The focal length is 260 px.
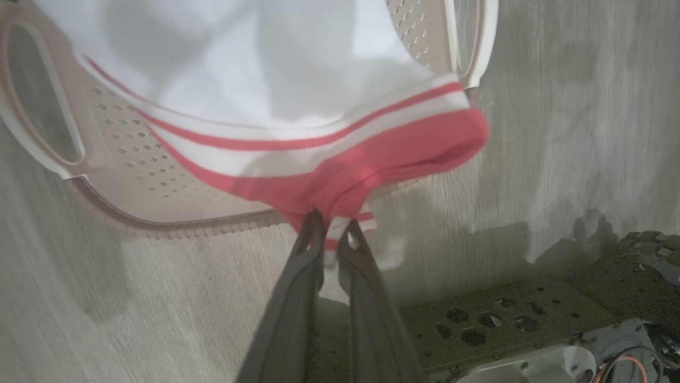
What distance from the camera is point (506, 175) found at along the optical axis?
0.278 meters

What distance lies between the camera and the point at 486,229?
29.1cm

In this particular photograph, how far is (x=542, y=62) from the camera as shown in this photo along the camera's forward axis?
0.254 m

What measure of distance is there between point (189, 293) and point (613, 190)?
0.518 meters

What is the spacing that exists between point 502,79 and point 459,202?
0.423ft

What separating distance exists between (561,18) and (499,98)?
0.103 m

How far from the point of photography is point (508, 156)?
27.3 centimetres

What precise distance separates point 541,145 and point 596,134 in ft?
0.250

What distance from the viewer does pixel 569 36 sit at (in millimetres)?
252

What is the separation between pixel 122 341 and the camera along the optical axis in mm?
279

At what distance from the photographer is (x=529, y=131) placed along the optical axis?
0.886ft

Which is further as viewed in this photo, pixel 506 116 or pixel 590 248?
pixel 590 248

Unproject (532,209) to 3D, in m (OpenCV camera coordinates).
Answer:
(0.221, 0.008, 0.295)

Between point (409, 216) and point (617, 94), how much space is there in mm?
275

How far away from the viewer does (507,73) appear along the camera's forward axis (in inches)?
9.88

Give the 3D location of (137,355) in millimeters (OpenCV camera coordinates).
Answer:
(-226, 171, 279)

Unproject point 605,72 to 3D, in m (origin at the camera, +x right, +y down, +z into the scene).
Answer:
(0.291, -0.143, 0.268)

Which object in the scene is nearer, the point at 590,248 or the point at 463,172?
the point at 463,172

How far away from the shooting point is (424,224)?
28.8cm

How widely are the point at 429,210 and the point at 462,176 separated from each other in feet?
0.160
